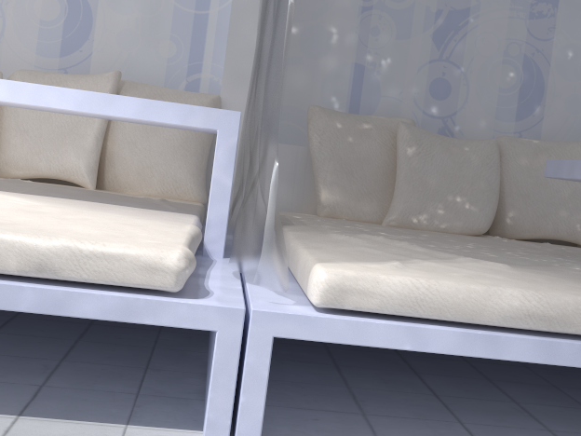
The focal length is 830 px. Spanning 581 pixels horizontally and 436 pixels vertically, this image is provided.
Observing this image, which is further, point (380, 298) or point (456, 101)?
point (456, 101)

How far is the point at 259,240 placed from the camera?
78.6 inches

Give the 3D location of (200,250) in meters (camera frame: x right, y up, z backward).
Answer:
(-0.29, -0.10, -2.69)

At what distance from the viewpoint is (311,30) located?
12.9 ft

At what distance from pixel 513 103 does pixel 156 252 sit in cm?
274

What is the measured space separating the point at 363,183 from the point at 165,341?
4.40ft

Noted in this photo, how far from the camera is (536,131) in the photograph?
13.3 feet

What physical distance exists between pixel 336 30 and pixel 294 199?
856 mm

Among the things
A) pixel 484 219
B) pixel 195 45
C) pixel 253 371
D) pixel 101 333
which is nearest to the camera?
pixel 253 371

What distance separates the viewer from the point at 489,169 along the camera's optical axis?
3667 mm

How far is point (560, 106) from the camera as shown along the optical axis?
4.05 m

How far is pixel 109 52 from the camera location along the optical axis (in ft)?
12.6

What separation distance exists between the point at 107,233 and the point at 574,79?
9.55 ft

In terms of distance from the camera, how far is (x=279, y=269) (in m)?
1.81

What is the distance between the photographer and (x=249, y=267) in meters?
2.04

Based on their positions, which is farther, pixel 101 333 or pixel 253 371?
pixel 101 333

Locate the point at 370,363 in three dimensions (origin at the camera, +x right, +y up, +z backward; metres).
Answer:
(0.26, -0.47, -2.70)

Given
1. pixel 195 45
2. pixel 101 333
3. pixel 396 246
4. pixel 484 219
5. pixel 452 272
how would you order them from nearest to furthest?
pixel 452 272, pixel 396 246, pixel 101 333, pixel 484 219, pixel 195 45

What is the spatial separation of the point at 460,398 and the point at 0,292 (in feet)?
4.39

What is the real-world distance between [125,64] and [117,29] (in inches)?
6.5

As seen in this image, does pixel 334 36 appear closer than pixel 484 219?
No

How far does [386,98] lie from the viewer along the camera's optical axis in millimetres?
3970

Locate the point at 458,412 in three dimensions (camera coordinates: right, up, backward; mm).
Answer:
(458, -528, -2248)
